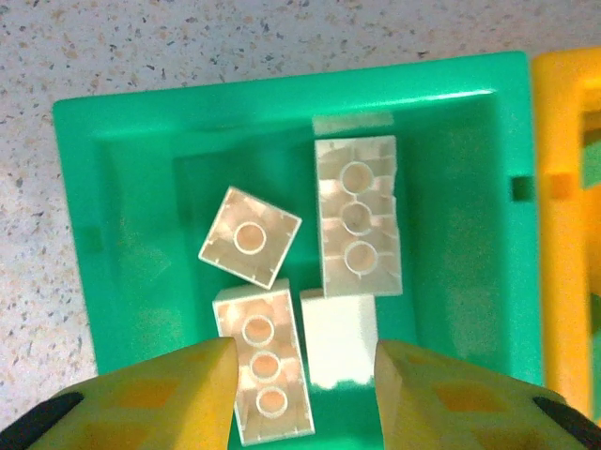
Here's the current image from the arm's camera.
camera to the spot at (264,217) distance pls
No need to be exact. 15 cm
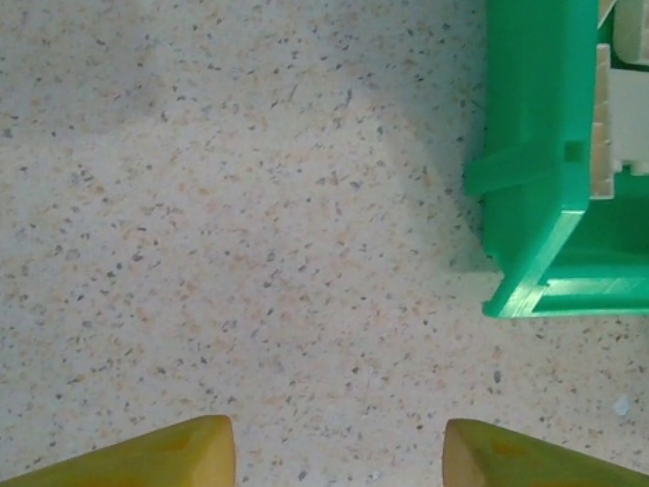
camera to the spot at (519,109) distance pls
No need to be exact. 20 cm
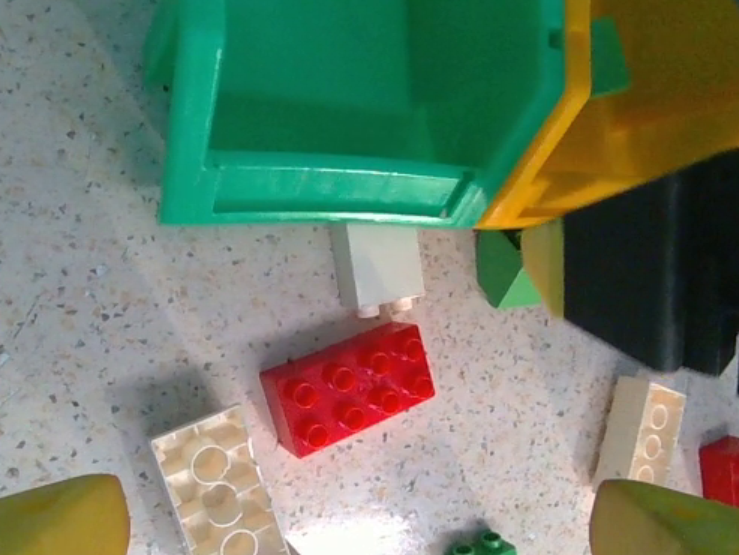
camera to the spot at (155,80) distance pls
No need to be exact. 20 cm
